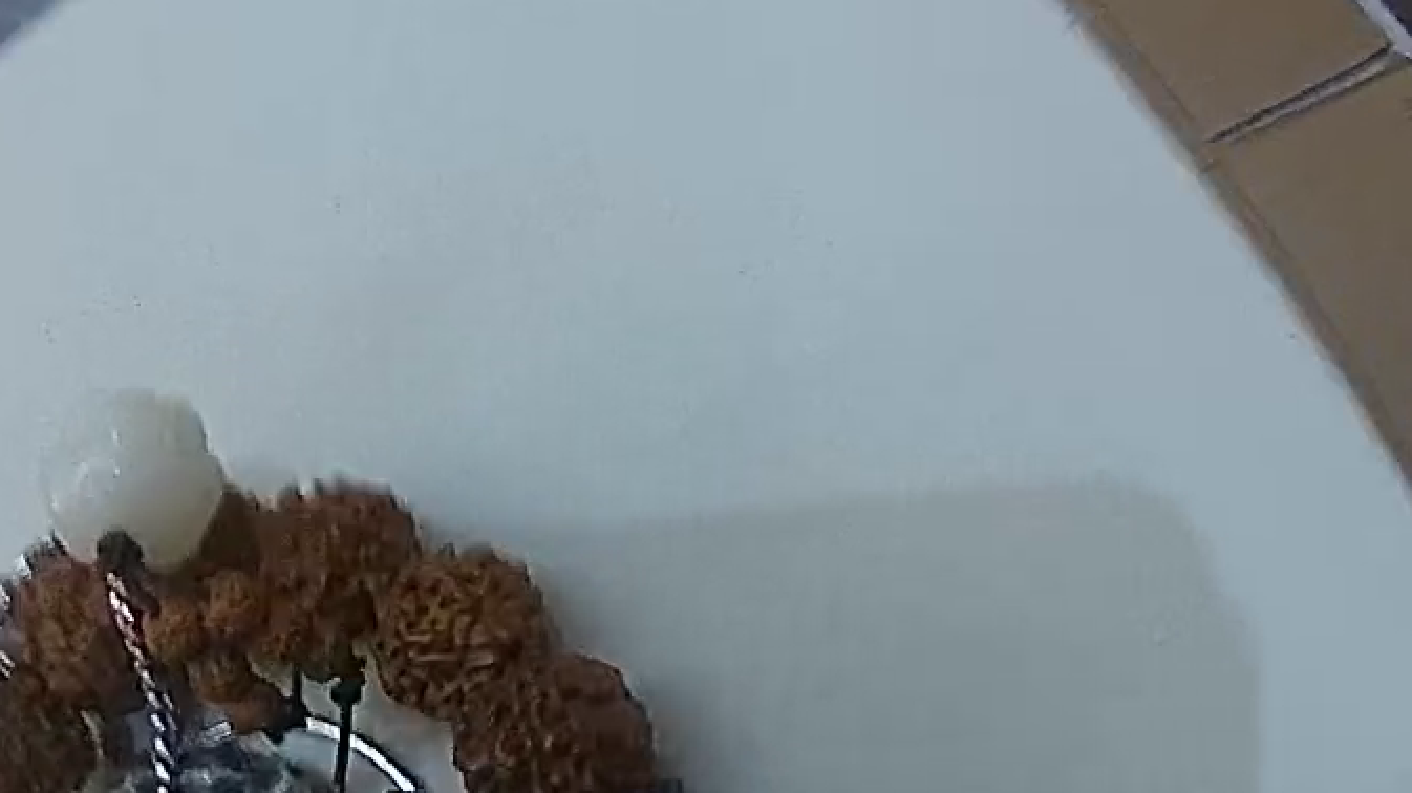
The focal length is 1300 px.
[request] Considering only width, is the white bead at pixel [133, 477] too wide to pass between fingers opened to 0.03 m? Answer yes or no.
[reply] No
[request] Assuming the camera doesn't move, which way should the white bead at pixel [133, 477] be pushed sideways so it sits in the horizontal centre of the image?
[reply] right
